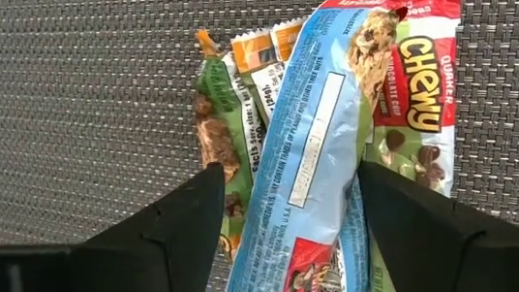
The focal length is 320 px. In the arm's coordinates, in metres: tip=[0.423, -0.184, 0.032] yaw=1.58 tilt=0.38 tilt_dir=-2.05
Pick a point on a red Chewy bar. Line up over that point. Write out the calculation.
Red Chewy bar: pixel (417, 79)
Spot straight below the gripper: (300, 177)
Error right in the picture ≈ 0.035 m
Error up in the picture ≈ 0.034 m
Picture right, in the arm's axes = (cos(yaw), sin(yaw)) = (cos(1.58), sin(1.58)) = (-0.009, 1.000)
Picture up, in the arm's axes = (-sin(yaw), cos(yaw)) = (-1.000, -0.009)
Move = error right × picture right + error up × picture up = 0.035 × (-0.009, 1.000) + 0.034 × (-1.000, -0.009) = (-0.034, 0.035) m
Goal = tip + move = (0.423, -0.184) + (-0.034, 0.035) = (0.389, -0.149) m
Length of the move = √((-0.034)² + 0.035²) = 0.049 m
Already lined up (within 0.02 m)? 0.049 ≥ 0.02, so no
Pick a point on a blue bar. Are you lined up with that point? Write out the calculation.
Blue bar: pixel (307, 146)
Spot straight below the gripper: (300, 177)
Error right in the picture ≈ 0.003 m
Error up in the picture ≈ 0.013 m
Picture right, in the arm's axes = (cos(yaw), sin(yaw)) = (cos(1.58), sin(1.58)) = (-0.009, 1.000)
Picture up, in the arm's axes = (-sin(yaw), cos(yaw)) = (-1.000, -0.009)
Move = error right × picture right + error up × picture up = 0.003 × (-0.009, 1.000) + 0.013 × (-1.000, -0.009) = (-0.013, 0.003) m
Goal = tip + move = (0.423, -0.184) + (-0.013, 0.003) = (0.410, -0.181) m
Length of the move = √((-0.013)² + 0.003²) = 0.013 m
Lined up (within 0.02 m)? 0.013 < 0.02, so yes
